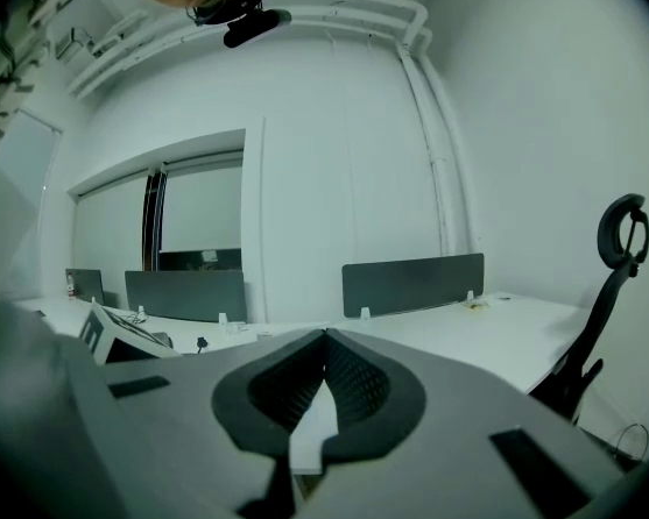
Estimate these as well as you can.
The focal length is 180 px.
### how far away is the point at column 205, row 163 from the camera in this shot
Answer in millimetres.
The point at column 205, row 163 sits about 940 mm away.

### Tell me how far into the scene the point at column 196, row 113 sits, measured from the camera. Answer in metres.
0.774 m from the camera.

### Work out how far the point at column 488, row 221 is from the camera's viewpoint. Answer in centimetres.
Its depth is about 79.0 cm.

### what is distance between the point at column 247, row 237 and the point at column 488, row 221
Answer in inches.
roughly 52.7 in

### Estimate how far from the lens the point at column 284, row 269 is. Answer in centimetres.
I'd say 84.7 cm.

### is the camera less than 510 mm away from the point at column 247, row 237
no

